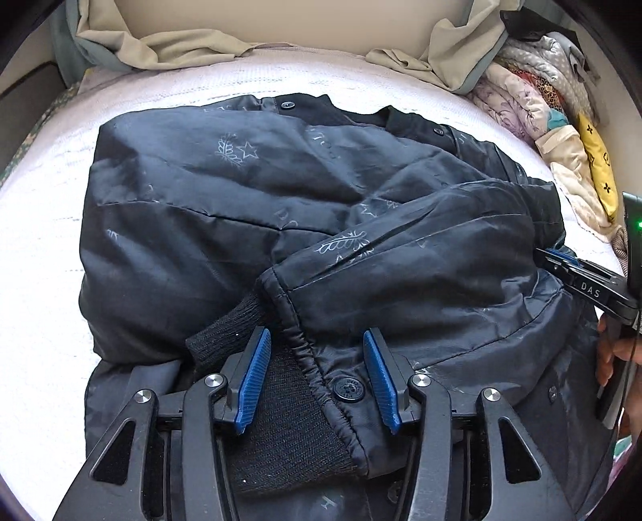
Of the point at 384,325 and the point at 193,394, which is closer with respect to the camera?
the point at 193,394

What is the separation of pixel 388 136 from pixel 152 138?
175mm

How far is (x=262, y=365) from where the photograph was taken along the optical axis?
0.306 feet

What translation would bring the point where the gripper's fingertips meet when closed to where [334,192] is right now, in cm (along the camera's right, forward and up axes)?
(1.3, 1.4, 8.3)

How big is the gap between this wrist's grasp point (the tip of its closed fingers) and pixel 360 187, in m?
0.10

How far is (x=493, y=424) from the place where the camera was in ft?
0.15

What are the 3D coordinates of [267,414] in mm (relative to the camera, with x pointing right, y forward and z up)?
(-18, 85, -55)

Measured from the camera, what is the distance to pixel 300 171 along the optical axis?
0.460ft

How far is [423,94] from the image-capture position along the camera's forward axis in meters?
0.42

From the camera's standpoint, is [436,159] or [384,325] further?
[436,159]

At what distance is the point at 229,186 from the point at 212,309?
6.6cm

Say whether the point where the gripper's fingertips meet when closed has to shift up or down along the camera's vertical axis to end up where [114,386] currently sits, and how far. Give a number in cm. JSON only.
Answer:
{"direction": "down", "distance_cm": 2.0}

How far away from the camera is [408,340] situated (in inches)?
4.39

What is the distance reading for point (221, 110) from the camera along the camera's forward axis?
0.14 m

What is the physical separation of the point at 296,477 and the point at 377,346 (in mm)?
61

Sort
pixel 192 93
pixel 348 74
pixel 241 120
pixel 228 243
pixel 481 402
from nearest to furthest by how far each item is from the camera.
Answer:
1. pixel 481 402
2. pixel 228 243
3. pixel 241 120
4. pixel 192 93
5. pixel 348 74

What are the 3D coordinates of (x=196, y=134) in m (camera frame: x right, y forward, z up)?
(-0.073, 0.124, 0.086)

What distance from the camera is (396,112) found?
265mm

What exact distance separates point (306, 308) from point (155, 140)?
0.13 meters

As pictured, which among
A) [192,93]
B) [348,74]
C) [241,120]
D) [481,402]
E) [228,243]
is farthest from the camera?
[348,74]

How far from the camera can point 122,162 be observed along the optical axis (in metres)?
0.10

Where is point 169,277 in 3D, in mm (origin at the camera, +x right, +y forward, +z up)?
(-64, 97, -2)

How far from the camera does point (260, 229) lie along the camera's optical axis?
0.12 m

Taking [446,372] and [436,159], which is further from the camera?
[436,159]

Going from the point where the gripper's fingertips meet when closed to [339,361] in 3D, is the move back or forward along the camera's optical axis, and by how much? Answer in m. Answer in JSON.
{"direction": "back", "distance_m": 0.027}

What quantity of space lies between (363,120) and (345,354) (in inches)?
11.19

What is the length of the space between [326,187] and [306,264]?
59 millimetres
